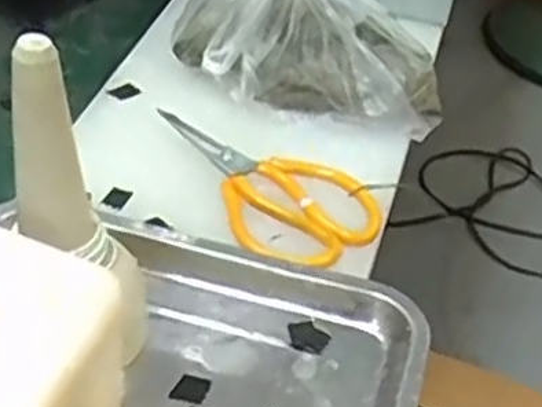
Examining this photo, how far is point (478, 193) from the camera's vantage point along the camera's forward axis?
1.954 m

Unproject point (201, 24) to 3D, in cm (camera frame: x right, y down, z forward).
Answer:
(-5.4, -14.0, 72.3)

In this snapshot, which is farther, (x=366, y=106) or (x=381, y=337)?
(x=366, y=106)

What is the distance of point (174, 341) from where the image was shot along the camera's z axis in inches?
21.15

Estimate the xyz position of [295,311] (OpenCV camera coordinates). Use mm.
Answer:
(15, 67, 563)

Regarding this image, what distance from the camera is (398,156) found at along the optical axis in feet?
2.281

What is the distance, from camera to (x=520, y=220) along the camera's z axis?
1917mm

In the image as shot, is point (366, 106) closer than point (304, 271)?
No

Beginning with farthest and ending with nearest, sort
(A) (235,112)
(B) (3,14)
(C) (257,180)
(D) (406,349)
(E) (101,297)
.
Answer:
1. (B) (3,14)
2. (A) (235,112)
3. (C) (257,180)
4. (D) (406,349)
5. (E) (101,297)

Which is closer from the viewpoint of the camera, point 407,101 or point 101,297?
point 101,297

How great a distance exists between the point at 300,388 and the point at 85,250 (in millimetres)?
146

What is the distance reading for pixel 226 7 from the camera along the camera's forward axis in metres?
0.704

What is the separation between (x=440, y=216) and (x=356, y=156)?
1253 mm

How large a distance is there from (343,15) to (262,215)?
0.181m

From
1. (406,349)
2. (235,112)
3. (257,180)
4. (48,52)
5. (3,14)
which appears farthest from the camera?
(3,14)

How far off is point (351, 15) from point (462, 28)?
1813 mm

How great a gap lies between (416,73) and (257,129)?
13.1cm

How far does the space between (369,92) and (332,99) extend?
0.030 m

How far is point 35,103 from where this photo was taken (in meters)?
0.437

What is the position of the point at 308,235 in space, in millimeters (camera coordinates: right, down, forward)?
(26, 22, 614)

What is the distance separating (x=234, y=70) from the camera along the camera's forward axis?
2.403ft

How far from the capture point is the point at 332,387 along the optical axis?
0.528 metres

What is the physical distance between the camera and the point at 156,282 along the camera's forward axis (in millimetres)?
568
